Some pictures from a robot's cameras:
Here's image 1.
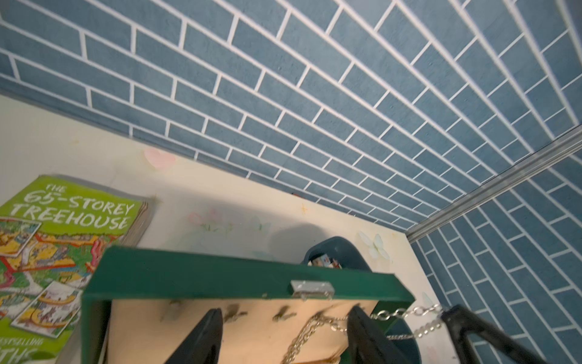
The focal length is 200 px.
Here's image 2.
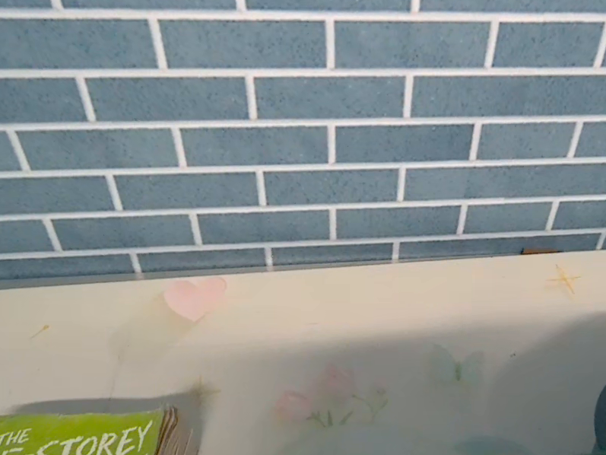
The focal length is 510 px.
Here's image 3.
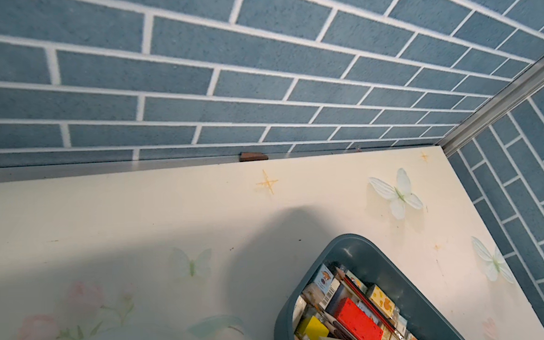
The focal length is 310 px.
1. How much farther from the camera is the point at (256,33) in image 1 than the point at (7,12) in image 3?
0.080 meters
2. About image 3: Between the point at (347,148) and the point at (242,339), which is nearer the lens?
The point at (242,339)
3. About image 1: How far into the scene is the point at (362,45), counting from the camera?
0.323 meters
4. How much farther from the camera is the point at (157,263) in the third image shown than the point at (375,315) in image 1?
0.145 meters
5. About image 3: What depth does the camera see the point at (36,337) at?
0.268 meters
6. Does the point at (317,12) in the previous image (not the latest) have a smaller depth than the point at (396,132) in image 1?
Yep
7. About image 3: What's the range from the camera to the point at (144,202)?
0.357 meters
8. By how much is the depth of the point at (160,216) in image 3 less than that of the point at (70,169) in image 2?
0.066 meters
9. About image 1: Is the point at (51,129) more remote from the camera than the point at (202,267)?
Yep
